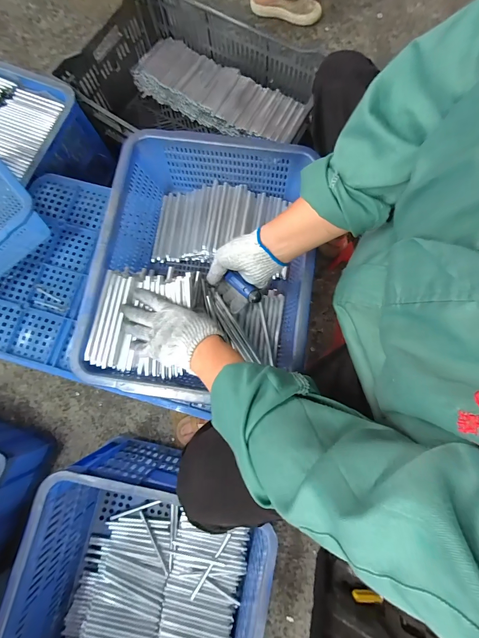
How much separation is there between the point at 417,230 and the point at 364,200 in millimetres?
87

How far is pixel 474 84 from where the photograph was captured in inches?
7.28

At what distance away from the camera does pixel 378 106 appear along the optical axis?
0.265 m

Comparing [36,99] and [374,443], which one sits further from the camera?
[36,99]

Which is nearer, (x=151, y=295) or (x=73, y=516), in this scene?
(x=151, y=295)

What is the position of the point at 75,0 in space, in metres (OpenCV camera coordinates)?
(-0.588, -1.152, 1.046)

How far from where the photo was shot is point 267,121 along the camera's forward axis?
0.819 m

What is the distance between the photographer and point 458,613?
0.144 meters

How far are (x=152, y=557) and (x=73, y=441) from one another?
341 mm

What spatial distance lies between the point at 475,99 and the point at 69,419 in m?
0.978

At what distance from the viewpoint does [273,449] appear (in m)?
0.250

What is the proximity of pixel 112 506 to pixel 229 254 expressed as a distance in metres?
0.720

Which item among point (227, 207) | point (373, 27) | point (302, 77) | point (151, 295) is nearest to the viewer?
point (151, 295)

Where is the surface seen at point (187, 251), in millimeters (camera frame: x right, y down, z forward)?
(-102, -139, 603)

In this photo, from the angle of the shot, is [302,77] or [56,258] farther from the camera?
[302,77]

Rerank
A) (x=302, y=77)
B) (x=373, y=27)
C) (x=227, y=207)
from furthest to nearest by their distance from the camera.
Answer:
1. (x=373, y=27)
2. (x=302, y=77)
3. (x=227, y=207)

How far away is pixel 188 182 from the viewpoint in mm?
608

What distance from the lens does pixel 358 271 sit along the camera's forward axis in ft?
1.279

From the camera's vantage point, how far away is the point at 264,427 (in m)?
0.265

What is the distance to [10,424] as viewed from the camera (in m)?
0.816

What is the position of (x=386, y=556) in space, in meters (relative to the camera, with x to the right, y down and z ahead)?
(0.080, 0.128, 0.170)

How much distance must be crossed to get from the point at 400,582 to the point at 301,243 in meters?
0.310

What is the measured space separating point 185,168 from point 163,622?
0.947 metres
